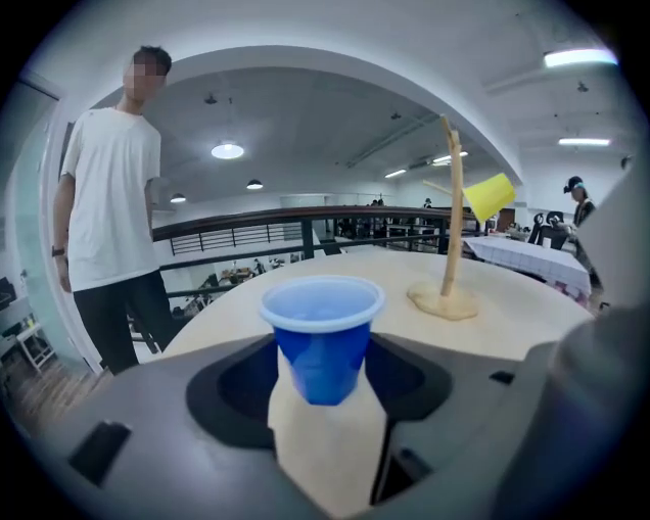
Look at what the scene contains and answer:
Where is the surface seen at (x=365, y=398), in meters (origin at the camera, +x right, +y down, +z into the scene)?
(0.042, 0.144, 0.125)

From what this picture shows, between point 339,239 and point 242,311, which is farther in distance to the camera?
point 339,239

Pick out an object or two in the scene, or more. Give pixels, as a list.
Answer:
- white shirt (105,202)
- railing (263,225)

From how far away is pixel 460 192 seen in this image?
221 mm

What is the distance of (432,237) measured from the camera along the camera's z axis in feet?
4.071

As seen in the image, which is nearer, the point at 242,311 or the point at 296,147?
the point at 242,311

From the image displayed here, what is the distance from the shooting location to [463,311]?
0.754ft

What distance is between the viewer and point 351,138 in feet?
12.625

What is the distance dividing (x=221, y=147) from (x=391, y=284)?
273.9cm

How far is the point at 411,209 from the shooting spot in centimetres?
106.0

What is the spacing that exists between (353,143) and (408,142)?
5.653 feet

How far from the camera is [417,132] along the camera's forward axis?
10.208ft

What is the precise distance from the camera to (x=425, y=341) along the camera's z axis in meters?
0.189

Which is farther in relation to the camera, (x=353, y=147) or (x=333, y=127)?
(x=353, y=147)

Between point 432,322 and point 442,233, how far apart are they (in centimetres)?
139.7

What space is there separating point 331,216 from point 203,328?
0.817 meters

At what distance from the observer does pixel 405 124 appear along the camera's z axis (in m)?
2.973

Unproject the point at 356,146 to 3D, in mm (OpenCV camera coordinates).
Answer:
(1027, -3730, 4345)
